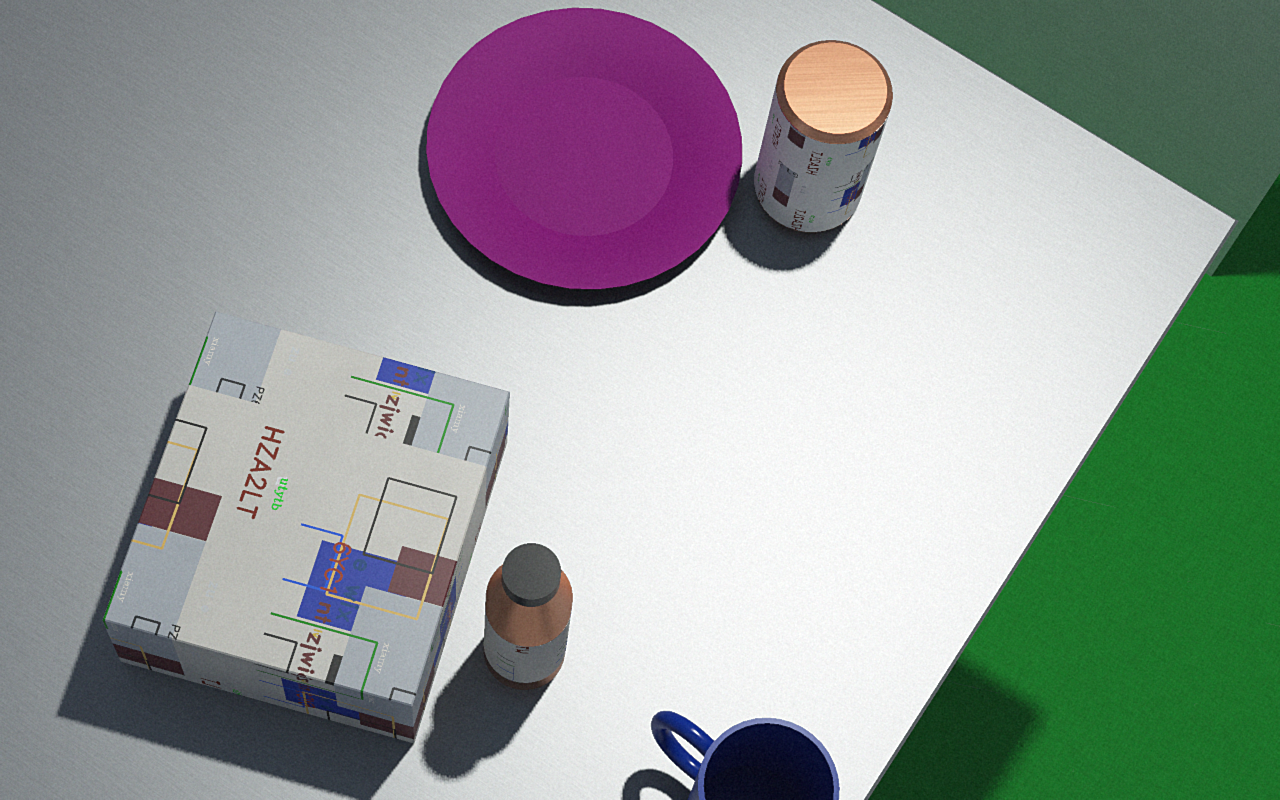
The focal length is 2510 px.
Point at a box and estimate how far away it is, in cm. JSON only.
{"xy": [310, 527], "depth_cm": 133.2}
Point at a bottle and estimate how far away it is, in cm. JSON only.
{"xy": [527, 618], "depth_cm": 128.3}
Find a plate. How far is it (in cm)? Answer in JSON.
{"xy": [584, 148], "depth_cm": 151.2}
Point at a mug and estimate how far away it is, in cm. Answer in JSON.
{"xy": [750, 760], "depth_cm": 136.5}
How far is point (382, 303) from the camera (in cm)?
147.0
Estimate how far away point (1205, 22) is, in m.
2.001
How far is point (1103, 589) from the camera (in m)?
2.175
